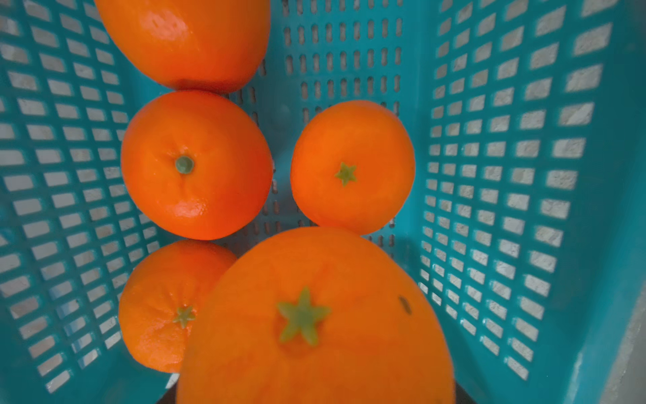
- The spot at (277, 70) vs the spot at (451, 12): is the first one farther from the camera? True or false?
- True
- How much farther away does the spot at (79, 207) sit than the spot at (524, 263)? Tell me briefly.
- Looks like 0.026 m.
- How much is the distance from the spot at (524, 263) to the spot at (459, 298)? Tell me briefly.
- Approximately 0.052 m.
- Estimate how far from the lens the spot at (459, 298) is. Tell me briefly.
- Close to 0.146 m.
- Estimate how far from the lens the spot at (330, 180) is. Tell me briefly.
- Roughly 0.115 m from the viewpoint.
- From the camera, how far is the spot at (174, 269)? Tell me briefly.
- 0.133 m or so.
